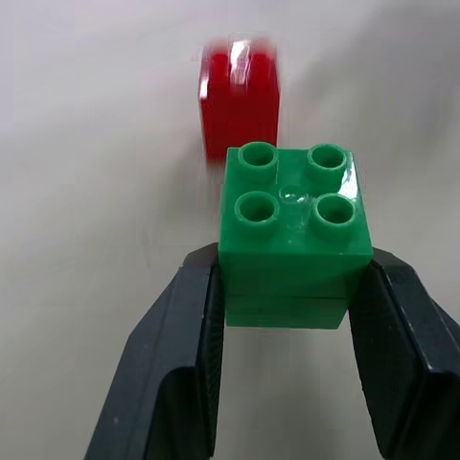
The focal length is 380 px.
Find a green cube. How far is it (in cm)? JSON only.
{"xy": [295, 241], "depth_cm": 8.1}
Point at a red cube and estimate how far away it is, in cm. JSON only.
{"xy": [238, 77], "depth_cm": 15.4}
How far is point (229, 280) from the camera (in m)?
0.088
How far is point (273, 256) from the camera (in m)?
0.080
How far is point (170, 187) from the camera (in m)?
0.172
